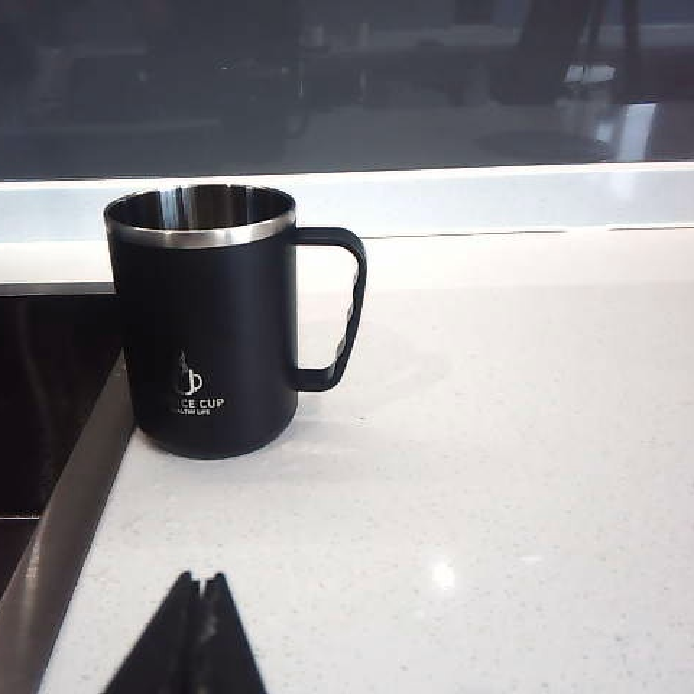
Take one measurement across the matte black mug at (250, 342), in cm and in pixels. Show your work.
Actual span ~ 12.6 cm
Edges: (227, 186), (266, 443)
Span in pixels = sqrt((266 - 227)**2 + (443 - 186)**2) = 260 px
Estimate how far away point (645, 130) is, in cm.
57.6
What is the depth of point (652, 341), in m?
0.400
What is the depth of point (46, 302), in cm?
47.7
